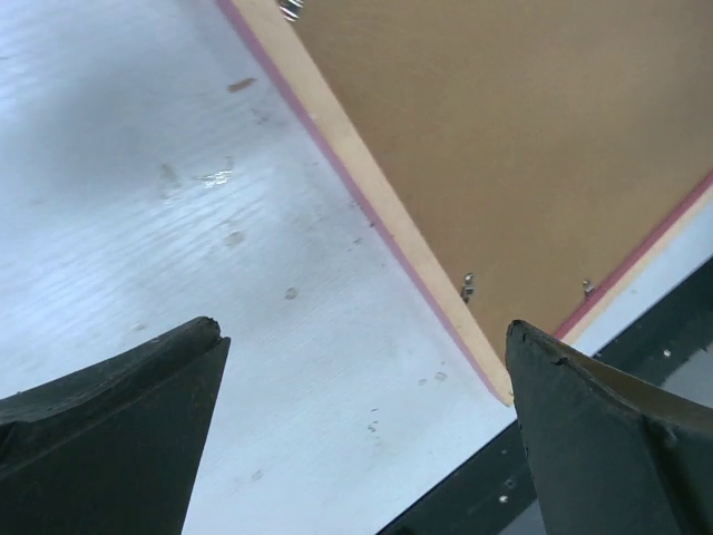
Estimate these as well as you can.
Relative to the camera, the point at column 382, row 347 sits at a depth of 31.5 cm.
Relative to the camera, the point at column 221, row 148 sits at a depth of 22.2 cm.
Relative to the camera, the point at column 181, row 337 sits at a depth of 12.3 cm.
Relative to the camera, the point at column 88, row 291 sits at a depth of 21.9 cm.
Relative to the camera, the point at column 16, row 89 sits at a depth of 18.1 cm.
Relative to the camera, the point at column 563, row 142 sits at a depth of 31.7 cm.
The real-world distance between the point at column 88, row 291 and the point at column 181, row 337 is approximately 12.3 cm.
